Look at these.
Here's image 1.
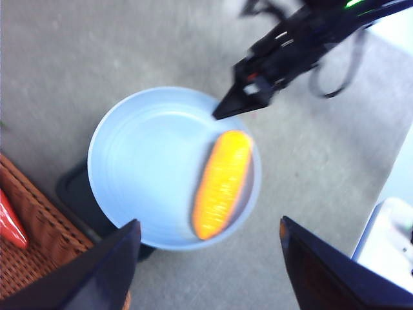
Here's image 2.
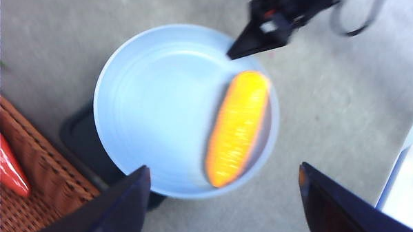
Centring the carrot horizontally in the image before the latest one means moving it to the right.
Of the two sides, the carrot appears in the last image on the left.
